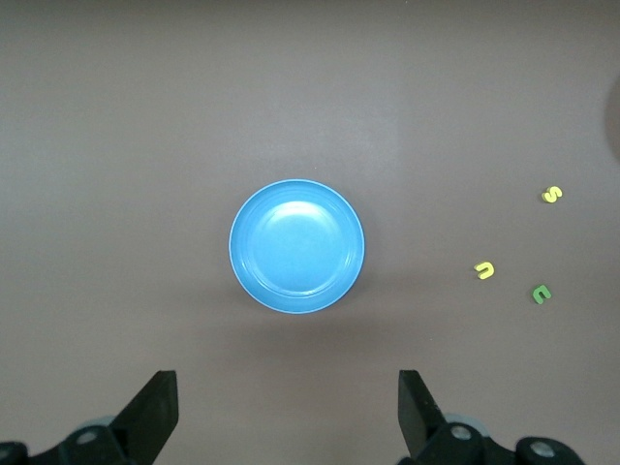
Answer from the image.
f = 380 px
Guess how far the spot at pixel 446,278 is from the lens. 0.574 metres.
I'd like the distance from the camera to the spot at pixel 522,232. 0.566 metres.
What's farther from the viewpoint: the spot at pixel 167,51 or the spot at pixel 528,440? The spot at pixel 167,51.
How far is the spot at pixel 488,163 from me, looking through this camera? 0.557 metres.
